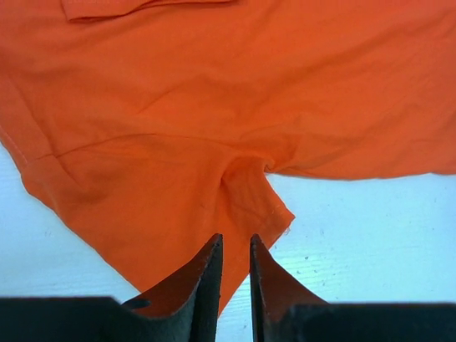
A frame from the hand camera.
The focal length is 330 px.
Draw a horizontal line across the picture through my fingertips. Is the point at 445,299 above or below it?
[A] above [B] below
[B] below
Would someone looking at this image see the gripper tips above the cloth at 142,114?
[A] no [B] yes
[A] no
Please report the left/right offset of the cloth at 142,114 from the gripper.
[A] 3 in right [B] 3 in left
[B] 3 in left
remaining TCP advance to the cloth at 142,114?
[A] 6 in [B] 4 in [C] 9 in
[A] 6 in
